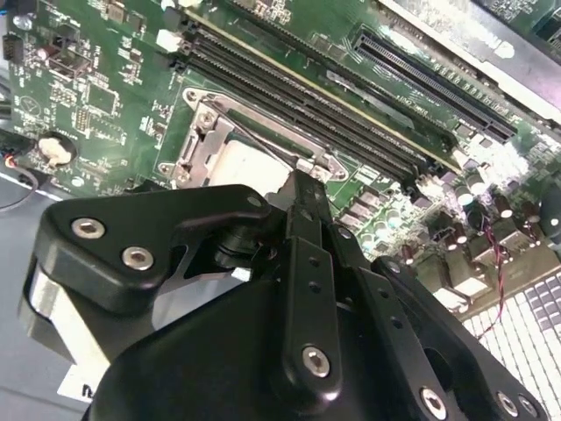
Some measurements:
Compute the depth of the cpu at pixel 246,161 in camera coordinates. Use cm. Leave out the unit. 20.0
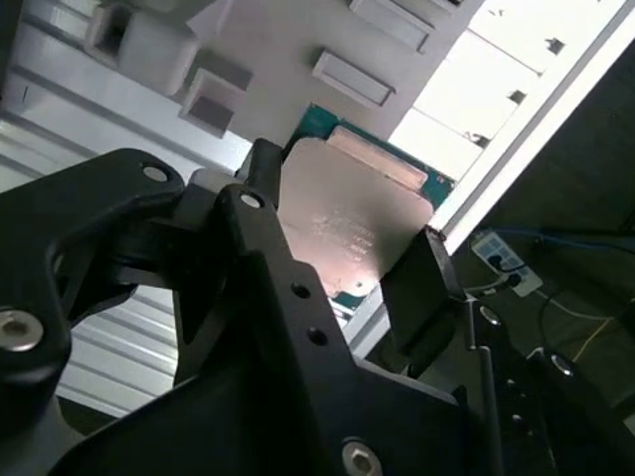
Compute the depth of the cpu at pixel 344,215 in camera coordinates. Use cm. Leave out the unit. 14.3
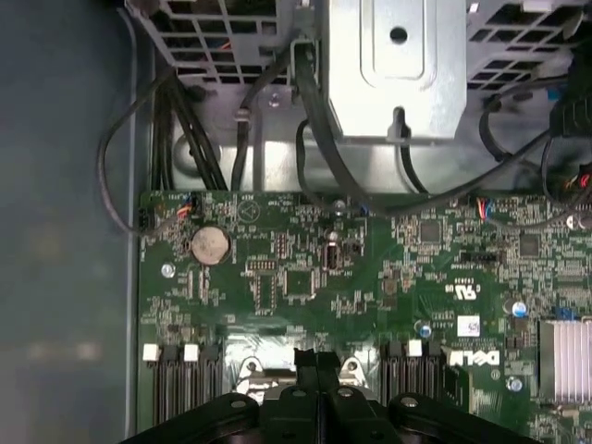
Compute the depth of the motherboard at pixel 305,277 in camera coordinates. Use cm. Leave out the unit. 20.5
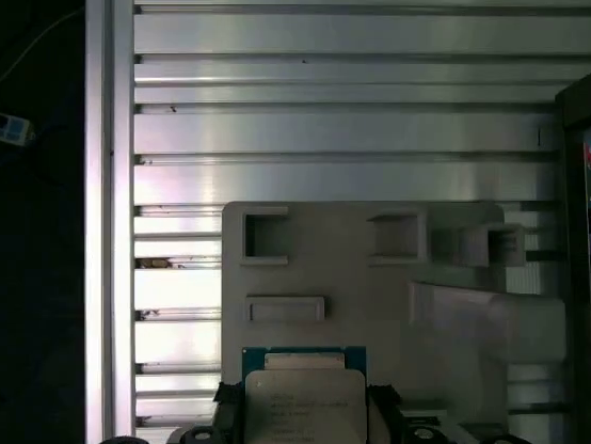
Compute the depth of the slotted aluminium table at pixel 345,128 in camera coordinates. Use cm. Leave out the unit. 33.5
